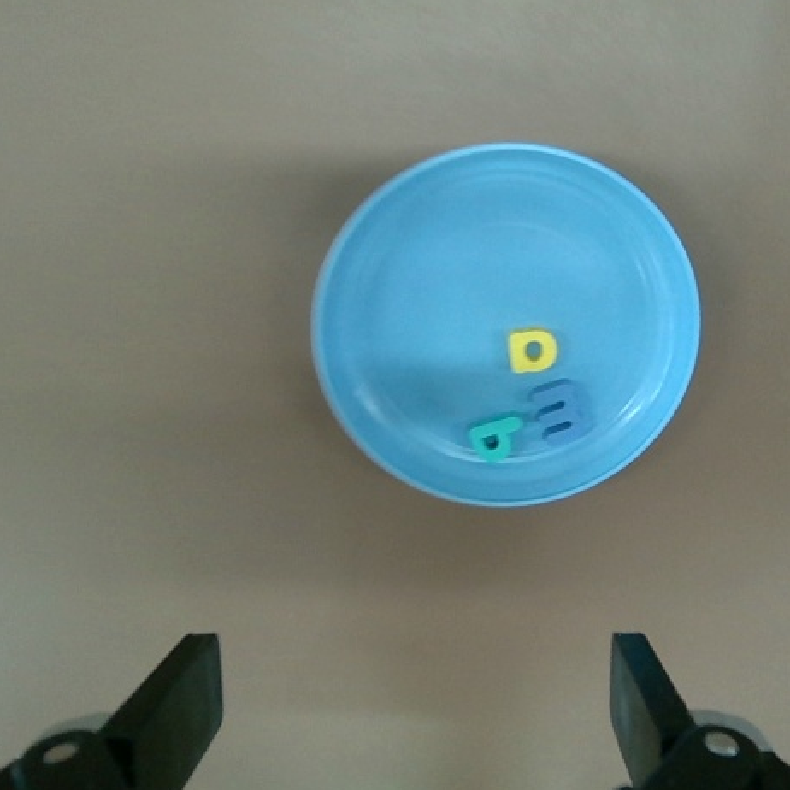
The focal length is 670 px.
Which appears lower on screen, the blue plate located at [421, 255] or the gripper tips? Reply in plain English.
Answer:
In the photo, the gripper tips appear lower than the blue plate located at [421, 255].
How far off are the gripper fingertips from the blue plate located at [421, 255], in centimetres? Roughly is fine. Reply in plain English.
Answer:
Around 22 cm, I'd say.
